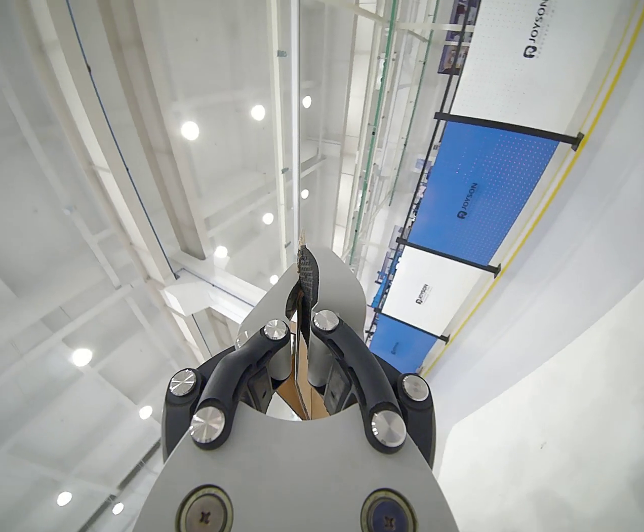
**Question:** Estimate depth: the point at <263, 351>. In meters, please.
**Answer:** 0.079 meters from the camera.

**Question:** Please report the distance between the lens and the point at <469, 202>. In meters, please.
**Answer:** About 2.594 meters.

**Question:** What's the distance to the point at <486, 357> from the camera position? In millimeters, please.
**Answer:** 2299 millimeters or so.

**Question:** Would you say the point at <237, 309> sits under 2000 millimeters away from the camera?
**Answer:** No

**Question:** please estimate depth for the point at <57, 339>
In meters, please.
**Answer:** The camera is 2.296 meters from the point at <57, 339>.

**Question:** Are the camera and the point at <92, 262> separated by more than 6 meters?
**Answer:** No

